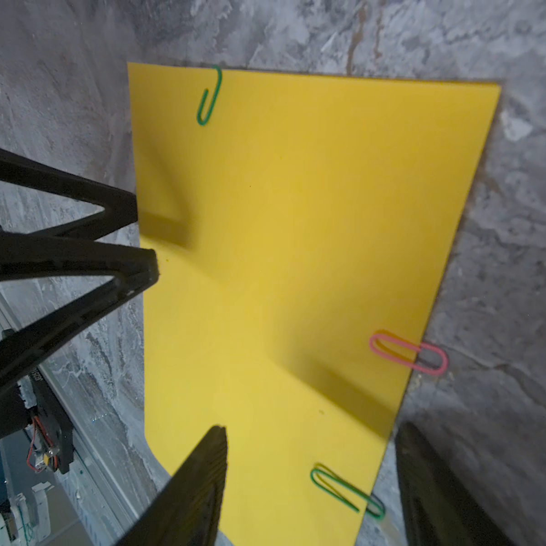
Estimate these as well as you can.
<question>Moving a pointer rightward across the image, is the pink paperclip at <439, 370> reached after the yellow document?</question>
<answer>yes</answer>
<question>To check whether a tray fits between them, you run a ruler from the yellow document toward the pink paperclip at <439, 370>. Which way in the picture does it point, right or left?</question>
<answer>right</answer>
